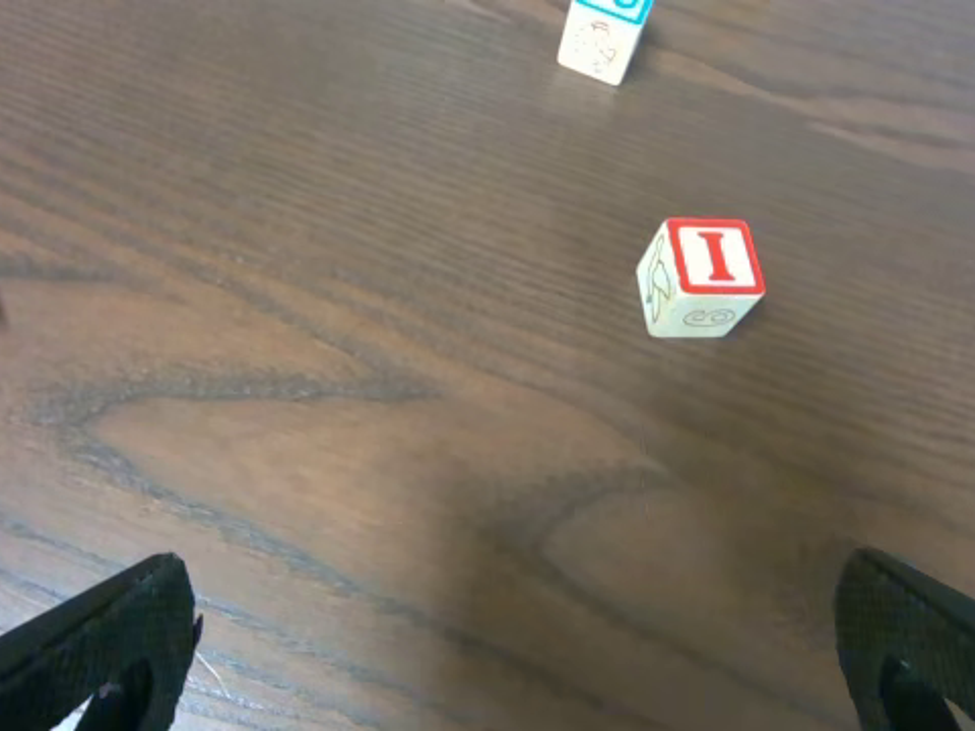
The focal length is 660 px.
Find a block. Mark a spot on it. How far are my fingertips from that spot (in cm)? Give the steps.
Where the fingertips would meet: pixel (502, 604), depth ≈ 9.5 cm
Block: pixel (701, 283), depth ≈ 20.9 cm
Forward = object depth - fingertip depth = 20.9 - 9.5 = 11.4 cm
Right of the fingertips ≈ 6.3 cm
Down from the fingertips ≈ -6.0 cm
Straight-line distance = √(forward² + right² + down²) = √(11.4² + 6.3² + (-6.0)²) = 14.3 cm
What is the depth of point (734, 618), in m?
0.196
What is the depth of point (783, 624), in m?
0.197
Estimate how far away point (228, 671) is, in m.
0.172
